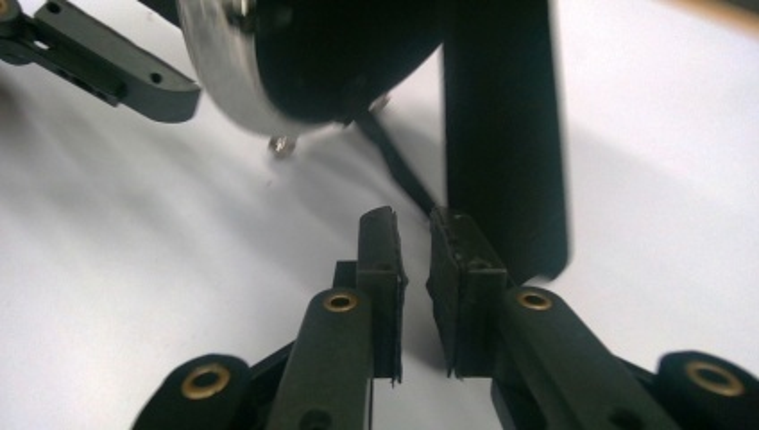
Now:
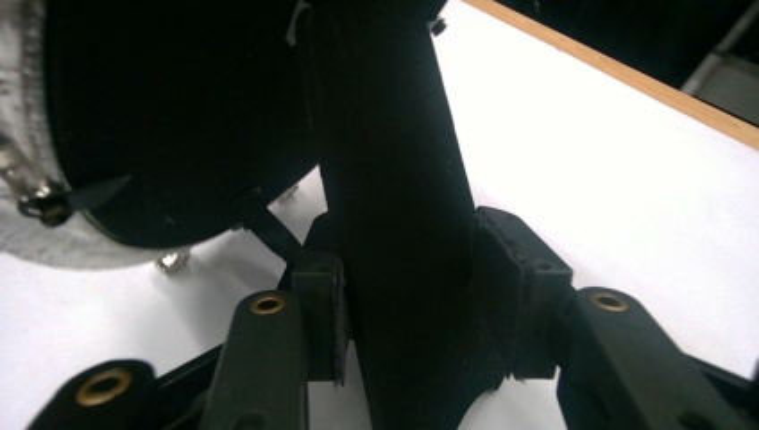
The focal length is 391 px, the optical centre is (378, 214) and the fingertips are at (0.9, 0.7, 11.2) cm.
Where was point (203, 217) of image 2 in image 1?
[319, 96]
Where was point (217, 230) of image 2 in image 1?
[326, 116]
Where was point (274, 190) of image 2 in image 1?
[374, 90]
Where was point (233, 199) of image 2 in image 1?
[343, 84]
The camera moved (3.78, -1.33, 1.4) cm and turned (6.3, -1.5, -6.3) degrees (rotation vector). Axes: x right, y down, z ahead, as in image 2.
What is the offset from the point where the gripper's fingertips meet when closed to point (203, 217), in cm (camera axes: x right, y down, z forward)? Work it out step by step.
Match in image 1: (319, 96)
Lens distortion: small
With the camera's turn undone = (319, 96) rotated by (-6.3, 1.5, 6.3) degrees = (341, 137)
Parallax in x = 341 − 203 = 138 px
Pixels from centre = 341 − 378 = -37 px
Depth = (focal length × move right − pixels from centre × move ahead) / parallax = (391 × 3.78 − (-37) × 1.4) / 138 = (1477.98 − (-51.8)) / 138 = 1529.78 / 138 = 11.1 cm
Right of the camera = (x − centre x) × depth / focal length = (203 − 378) × 11.1 / 391 = -5.0 cm
Down from the camera = (y − centre y) × depth / focal length = (217 − 214) × 11.1 / 391 = 0.1 cm
From the fingertips = (right, down, depth) − fingertips = (-5.0, 0.1, 11.1) − (0.9, 0.7, 11.2) = (-5.9, -0.6, -0.1) cm
Would the fingertips close on that exact spot? no
